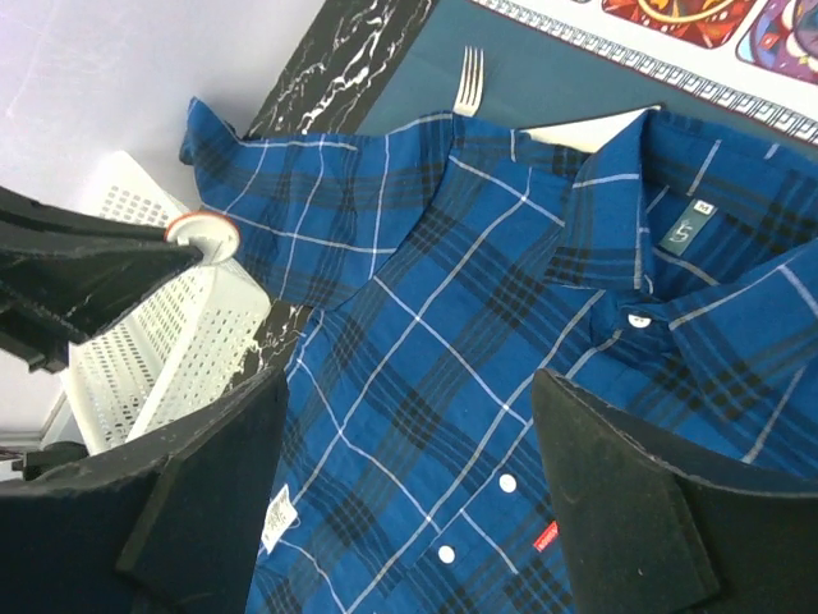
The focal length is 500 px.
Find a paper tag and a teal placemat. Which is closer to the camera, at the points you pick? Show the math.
Paper tag: pixel (699, 211), depth ≈ 31.5 cm
Teal placemat: pixel (543, 82), depth ≈ 41.2 cm
Depths: 31.5 < 41.2
Closer to the camera: paper tag
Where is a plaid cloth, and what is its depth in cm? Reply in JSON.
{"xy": [464, 255], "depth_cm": 39.6}
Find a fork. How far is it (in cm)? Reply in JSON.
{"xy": [469, 95], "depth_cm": 45.0}
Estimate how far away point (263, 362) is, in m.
0.551
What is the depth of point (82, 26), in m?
0.548
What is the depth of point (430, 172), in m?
0.427
